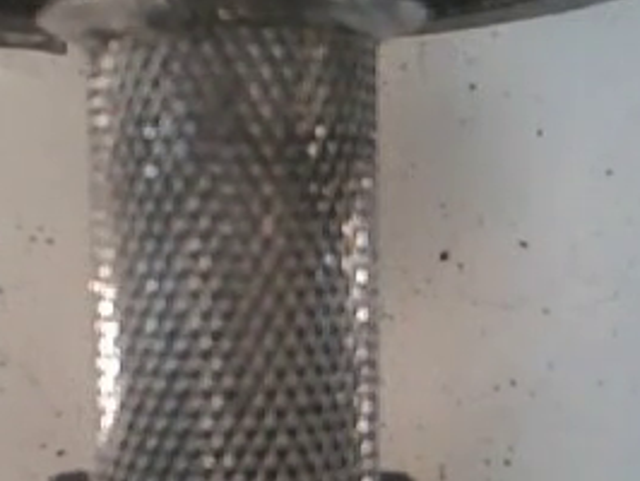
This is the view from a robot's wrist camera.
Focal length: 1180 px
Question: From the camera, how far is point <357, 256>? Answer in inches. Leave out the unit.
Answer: 3.5

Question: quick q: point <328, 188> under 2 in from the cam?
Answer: No.

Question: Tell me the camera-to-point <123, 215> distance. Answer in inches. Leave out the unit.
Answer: 3.3

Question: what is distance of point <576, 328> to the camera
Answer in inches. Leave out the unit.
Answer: 6.2

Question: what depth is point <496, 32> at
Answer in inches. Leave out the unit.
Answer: 6.1

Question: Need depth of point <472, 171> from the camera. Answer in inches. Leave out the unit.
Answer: 6.1

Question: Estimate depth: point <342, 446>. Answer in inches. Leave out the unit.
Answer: 3.5

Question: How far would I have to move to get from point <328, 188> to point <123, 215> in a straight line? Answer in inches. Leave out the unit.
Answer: 0.6

